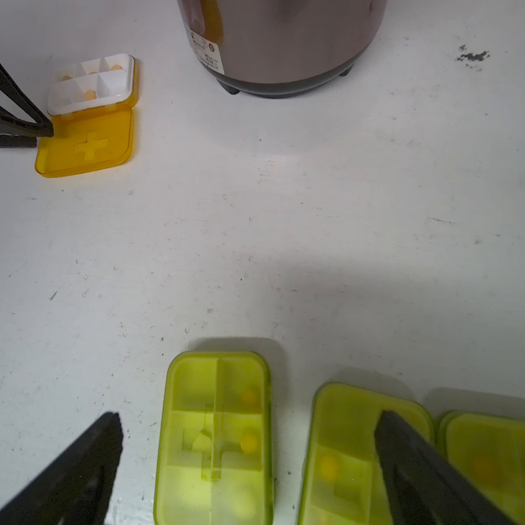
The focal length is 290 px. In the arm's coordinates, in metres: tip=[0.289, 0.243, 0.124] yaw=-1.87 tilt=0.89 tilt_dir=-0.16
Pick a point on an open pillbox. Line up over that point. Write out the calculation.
Open pillbox: at (91, 82)
Where the gripper would land: (278, 412)
Offset right in the picture ≈ -0.186 m
Offset up in the picture ≈ 0.290 m
Picture right, in the arm's axes = (cos(yaw), sin(yaw)) = (cos(-1.87), sin(-1.87)) = (-0.295, -0.956)
Picture up, in the arm's axes = (-sin(yaw), cos(yaw)) = (0.956, -0.295)
Move = offset right * picture right + offset up * picture up = -0.186 * (-0.295, -0.956) + 0.290 * (0.956, -0.295) = (0.332, 0.092) m
Goal = tip + move = (0.289, 0.243) + (0.332, 0.092) = (0.621, 0.335) m
Length of the move = sqrt(0.332^2 + 0.092^2) = 0.345 m
Lined up before moving (within 0.02 m)? 0.345 >= 0.02, so no
